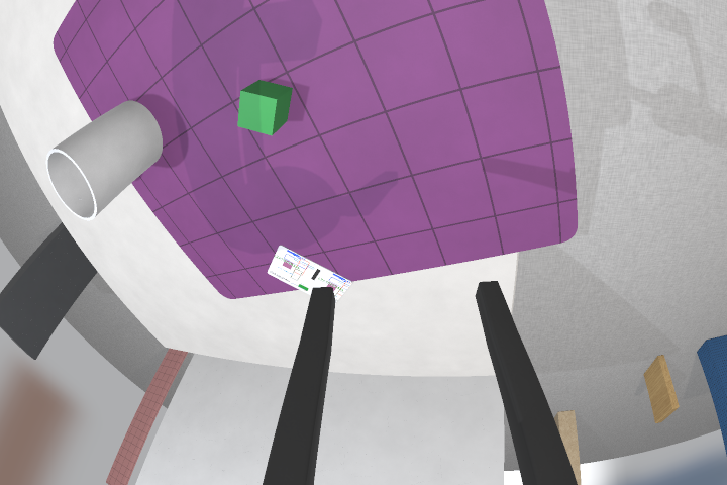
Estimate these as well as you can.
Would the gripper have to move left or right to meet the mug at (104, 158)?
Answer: Confirmed: left.
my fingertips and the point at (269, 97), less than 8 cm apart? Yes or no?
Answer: No.
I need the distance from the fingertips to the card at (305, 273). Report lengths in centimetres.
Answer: It's 23.2 cm.
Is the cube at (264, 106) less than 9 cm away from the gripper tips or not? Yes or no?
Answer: No.
